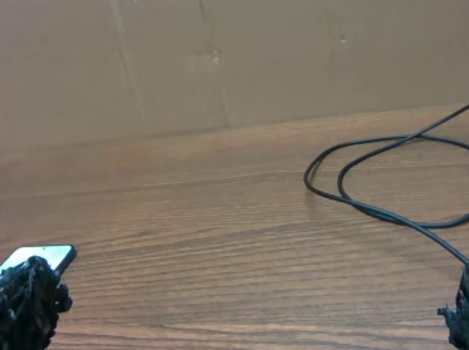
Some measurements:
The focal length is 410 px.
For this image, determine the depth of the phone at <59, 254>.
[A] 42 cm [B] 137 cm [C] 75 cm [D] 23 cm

A

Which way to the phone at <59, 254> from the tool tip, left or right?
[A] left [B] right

A

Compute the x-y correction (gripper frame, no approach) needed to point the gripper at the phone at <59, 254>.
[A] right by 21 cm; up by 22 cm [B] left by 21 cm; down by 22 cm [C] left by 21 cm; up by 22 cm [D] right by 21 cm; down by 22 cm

B

